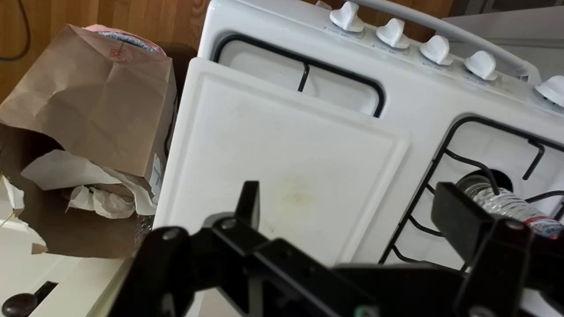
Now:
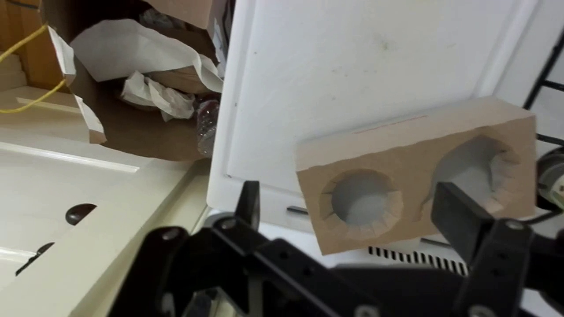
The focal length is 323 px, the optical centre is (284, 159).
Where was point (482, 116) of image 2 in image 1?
hidden
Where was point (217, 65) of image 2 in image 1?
[151, 197]
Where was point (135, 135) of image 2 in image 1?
[77, 235]
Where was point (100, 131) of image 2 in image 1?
[43, 244]
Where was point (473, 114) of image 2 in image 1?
hidden
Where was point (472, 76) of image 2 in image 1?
[334, 251]
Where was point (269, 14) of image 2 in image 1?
[184, 204]
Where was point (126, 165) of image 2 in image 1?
hidden
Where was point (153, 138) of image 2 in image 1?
[94, 236]
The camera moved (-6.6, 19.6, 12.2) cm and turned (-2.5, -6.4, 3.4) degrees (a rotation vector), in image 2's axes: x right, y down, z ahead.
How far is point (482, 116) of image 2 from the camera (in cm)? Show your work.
Match in image 1: hidden, so can't triangulate
Depth by eye ≈ 30.4 cm
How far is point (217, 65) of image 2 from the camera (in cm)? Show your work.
Match in image 1: (151, 197)
Lens distortion: small
With the camera's turn undone = (151, 197) rotated by (2.5, 6.4, -3.4) degrees = (194, 188)
Disparity in y = 188 − 65 = 123 px
Pixels from centre = 188 − 159 = 29 px
Depth = (focal length × move down − pixels from centre × move ahead) / disparity = (323 × 19.6 − 29 × 12.2) / 123 = (6330.8 − 353.8) / 123 = 5977 / 123 = 48.6 cm
